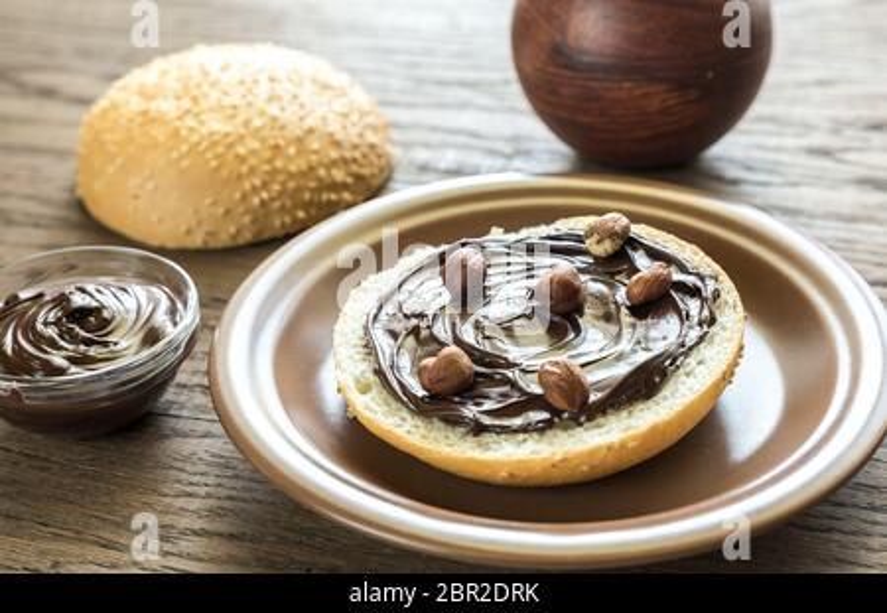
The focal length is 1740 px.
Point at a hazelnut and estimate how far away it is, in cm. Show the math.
Position in the image: (466, 276)
Edges: (464, 306), (466, 247)
Span in the image = √((466 − 464)² + (306 − 247)²) = 59 px
True span ≈ 1.5 cm
Distance from the camera = focal length × true span / span in the image = 1740 × 1.5 / 59 = 44.2 cm
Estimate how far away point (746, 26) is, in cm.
54.0
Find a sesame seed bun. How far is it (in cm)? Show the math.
Position in the image: (562, 438)
Edges: (349, 407), (728, 383)
Span in the image = √((728 − 349)² + (407 − 383)²) = 380 px
True span ≈ 9.0 cm
Distance from the camera = focal length × true span / span in the image = 1740 × 9.0 / 380 = 41.2 cm
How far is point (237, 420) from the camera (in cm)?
42.0
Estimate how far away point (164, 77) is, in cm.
57.9
